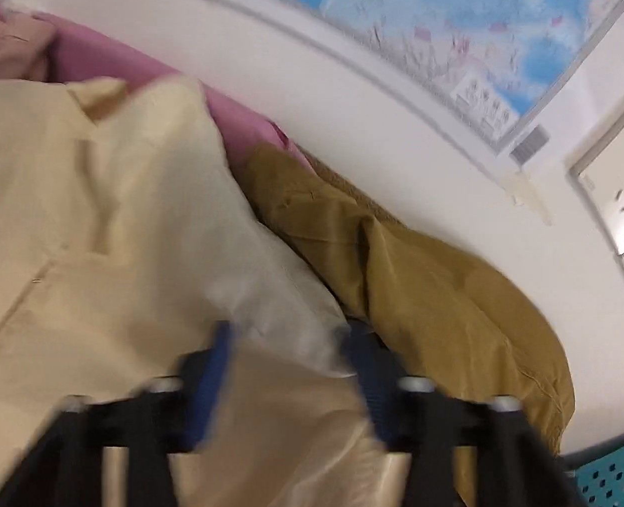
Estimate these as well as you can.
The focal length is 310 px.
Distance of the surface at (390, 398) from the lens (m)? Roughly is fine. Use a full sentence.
From the viewpoint of this photo, the surface at (390, 398) is 0.07 m away.
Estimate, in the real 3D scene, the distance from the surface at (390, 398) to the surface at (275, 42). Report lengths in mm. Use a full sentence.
As the crow flies, the surface at (390, 398) to the surface at (275, 42) is 201 mm.
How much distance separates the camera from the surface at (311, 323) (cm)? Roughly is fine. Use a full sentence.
The surface at (311, 323) sits 11 cm from the camera.
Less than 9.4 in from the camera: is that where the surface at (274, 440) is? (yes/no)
yes
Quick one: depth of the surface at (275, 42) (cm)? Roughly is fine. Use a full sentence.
The estimated depth of the surface at (275, 42) from the camera is 16 cm.
